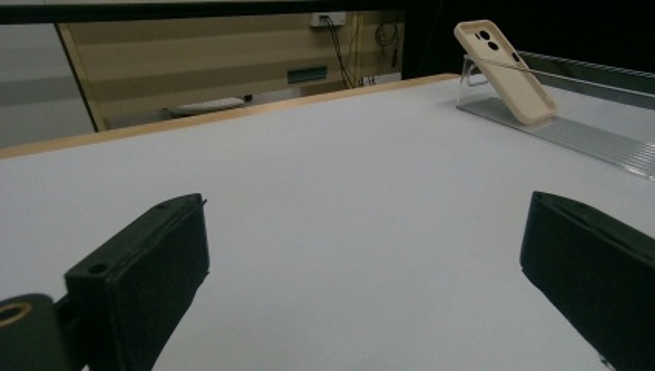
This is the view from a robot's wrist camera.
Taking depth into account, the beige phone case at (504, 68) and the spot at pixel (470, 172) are 8.9in apart.
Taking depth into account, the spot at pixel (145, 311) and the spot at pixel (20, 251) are 9.3in apart.
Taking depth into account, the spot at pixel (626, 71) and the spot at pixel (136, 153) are 21.5in apart.
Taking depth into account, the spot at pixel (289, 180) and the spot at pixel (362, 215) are 3.2in apart.
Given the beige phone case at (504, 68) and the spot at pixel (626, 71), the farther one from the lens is the beige phone case at (504, 68).
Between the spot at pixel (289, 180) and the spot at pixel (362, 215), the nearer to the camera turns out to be the spot at pixel (362, 215).
